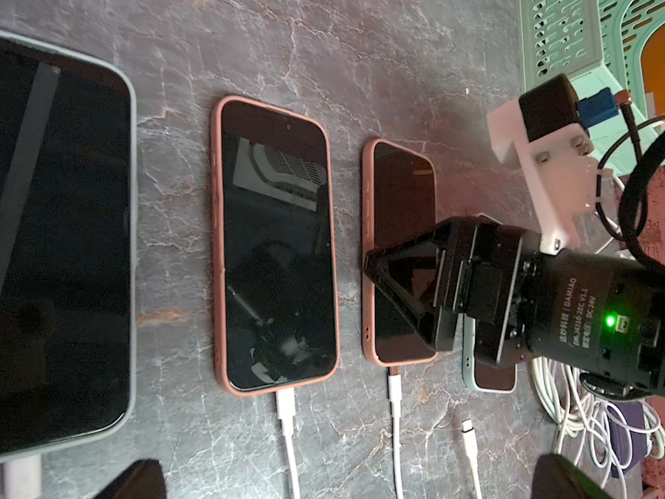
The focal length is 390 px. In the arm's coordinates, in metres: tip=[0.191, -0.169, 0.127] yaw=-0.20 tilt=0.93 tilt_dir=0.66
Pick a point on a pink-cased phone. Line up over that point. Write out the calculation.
Pink-cased phone: at (216, 115)
Going straight down, the gripper lands at: (184, 405)
Error right in the image ≈ 0.005 m
Error up in the image ≈ 0.139 m
Image right, in the arm's axes = (cos(yaw), sin(yaw)) = (cos(-0.20), sin(-0.20)) = (0.980, -0.199)
Image up, in the arm's axes = (-sin(yaw), cos(yaw)) = (0.199, 0.980)
Move = error right × image right + error up × image up = 0.005 × (0.980, -0.199) + 0.139 × (0.199, 0.980) = (0.033, 0.135) m
New position = tip + move = (0.191, -0.169) + (0.033, 0.135) = (0.224, -0.034) m
Distance to move = √(0.033² + 0.135²) = 0.139 m
Lined up before the move (within 0.02 m)? 0.139 ≥ 0.02, so no
